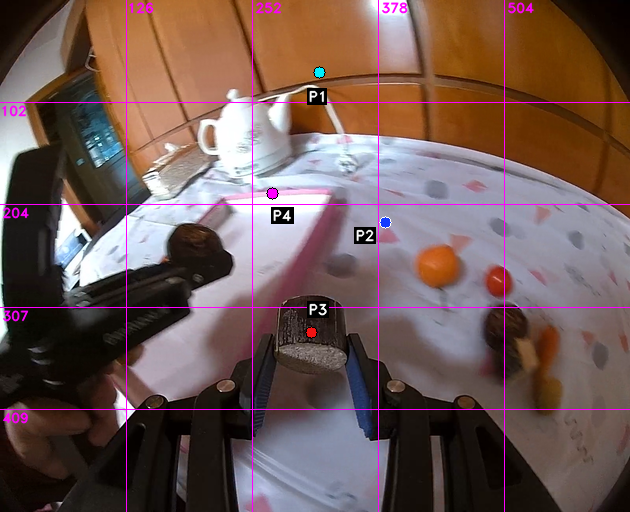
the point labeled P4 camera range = 32 centimetres
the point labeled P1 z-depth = 37 centimetres
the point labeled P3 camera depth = 10 centimetres
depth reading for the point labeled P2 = 26 centimetres
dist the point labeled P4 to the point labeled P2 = 16 centimetres
